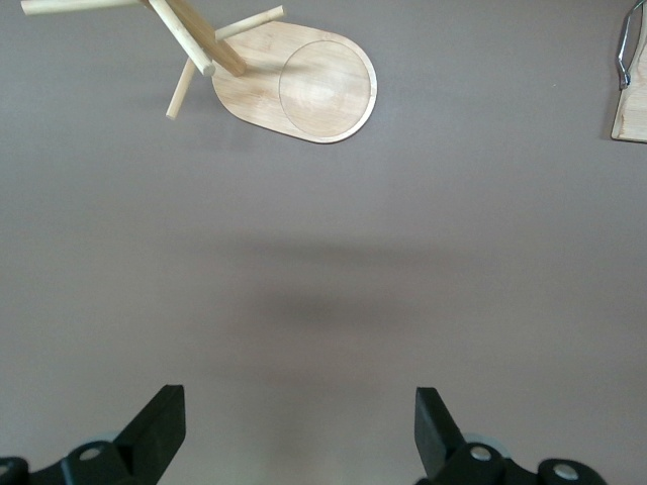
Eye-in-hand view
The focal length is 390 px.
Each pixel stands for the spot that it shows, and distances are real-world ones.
Can you measure the spot at (62, 267) to the spot at (506, 26)?
That's roughly 704 millimeters.
The spot at (514, 67) or the spot at (50, 321), which one's closer?
The closer one is the spot at (514, 67).
Compare the depth of the spot at (562, 354) and the spot at (506, 26). Which is farther?
That would be the spot at (562, 354).
What's the z-distance of the spot at (62, 267) from the camera?
I'd estimate 585 millimeters.
